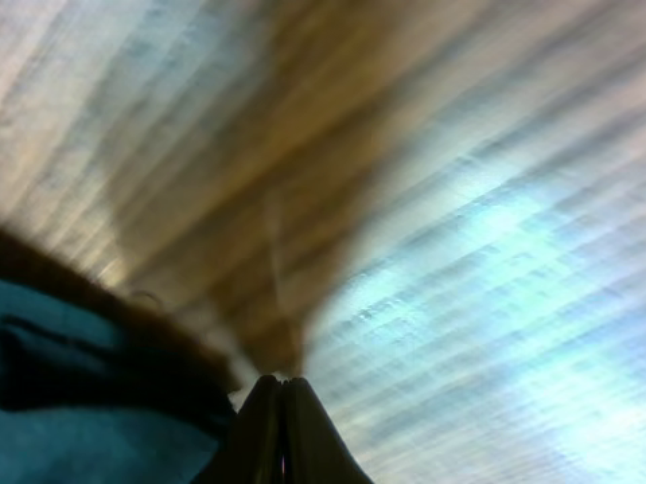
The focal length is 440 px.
Q: At which pixel can you see the cloth, and how far away, in cm?
A: x=15, y=390, 9.7 centimetres
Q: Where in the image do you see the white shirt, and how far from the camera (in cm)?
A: no white shirt in this image
Q: Where along the depth axis is the spot at pixel x=590, y=398, counting from the camera? Use cm.
A: 10.5
Q: What's the distance to the spot at pixel x=182, y=30 from the camera position? Use cm.
A: 6.3
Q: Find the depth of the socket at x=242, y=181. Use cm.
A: not found
